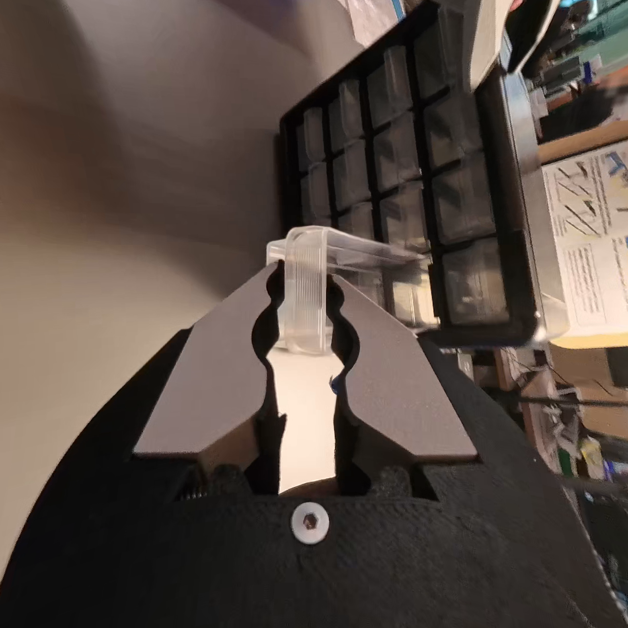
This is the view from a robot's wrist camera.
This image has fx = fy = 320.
Operator: Range to point 260,273?
1) 77 mm
2) 197 mm
3) 48 mm
4) 123 mm
Robot: 4) 123 mm
Operator: Which has the lower depth value, point 3,496 or point 72,47?
1) point 72,47
2) point 3,496
Robot: 2) point 3,496
Operator: Let me know the depth of the black cabinet seen at 509,173.
1) 200 mm
2) 658 mm
3) 363 mm
4) 111 mm
Robot: 1) 200 mm
Operator: So how far away from us is point 58,605 in this picture?
1) 43 mm
2) 26 mm
Robot: 1) 43 mm
Operator: dist point 20,249 to the black cabinet seen at 509,173?
1) 1118 mm
2) 300 mm
3) 579 mm
4) 156 mm
Robot: 2) 300 mm
